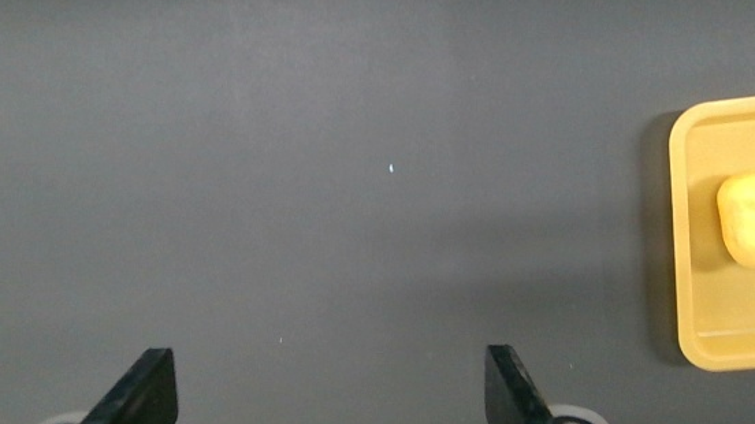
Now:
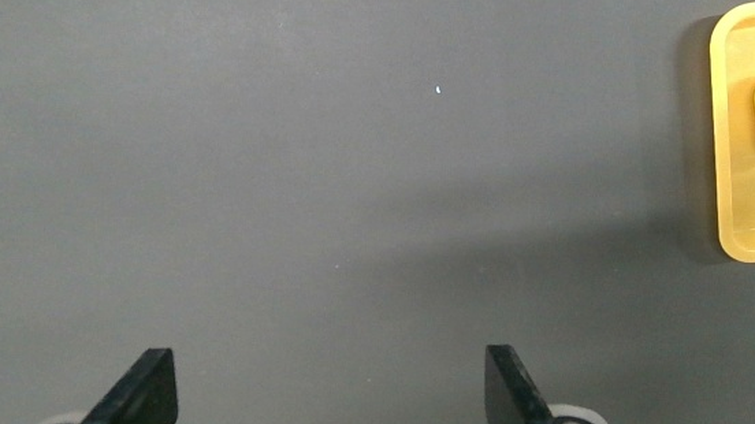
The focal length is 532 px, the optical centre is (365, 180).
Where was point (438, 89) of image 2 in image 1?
[391, 167]
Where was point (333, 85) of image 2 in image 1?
[285, 157]
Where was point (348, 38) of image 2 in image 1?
[302, 112]
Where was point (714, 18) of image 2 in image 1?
[676, 113]
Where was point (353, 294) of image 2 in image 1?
[296, 369]
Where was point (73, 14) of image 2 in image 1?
[36, 72]
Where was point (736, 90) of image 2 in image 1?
[697, 188]
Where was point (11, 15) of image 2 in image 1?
out of view
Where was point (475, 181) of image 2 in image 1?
[425, 262]
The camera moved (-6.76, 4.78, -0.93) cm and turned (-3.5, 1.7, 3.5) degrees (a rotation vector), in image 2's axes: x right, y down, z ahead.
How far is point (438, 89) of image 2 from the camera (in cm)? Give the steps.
In image 1: (391, 167)
Lens distortion: small
Corrected for the turn = (391, 167) rotated by (3.5, -1.7, -3.5) degrees = (373, 133)
Disparity in x = 373 - 438 = -65 px
Pixels from centre = 373 - 365 = 8 px
Depth = (focal length * move right - pixels from centre * move ahead) / disparity = (532 * (-6.76) - 8 * (-0.93)) / (-65) = (-3596.32 - (-7.44)) / (-65) = -3588.88 / (-65) = 55.2 cm
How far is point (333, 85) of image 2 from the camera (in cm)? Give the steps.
In image 1: (285, 157)
Lens distortion: small
Corrected for the turn = (285, 157) rotated by (3.5, -1.7, -3.5) degrees = (266, 130)
Disparity in x = 266 - 333 = -67 px
Pixels from centre = 266 - 365 = -99 px
Depth = (focal length * move right - pixels from centre * move ahead) / disparity = (532 * (-6.76) - (-99) * (-0.93)) / (-67) = (-3596.32 - 92.07) / (-67) = -3688.39 / (-67) = 55.1 cm
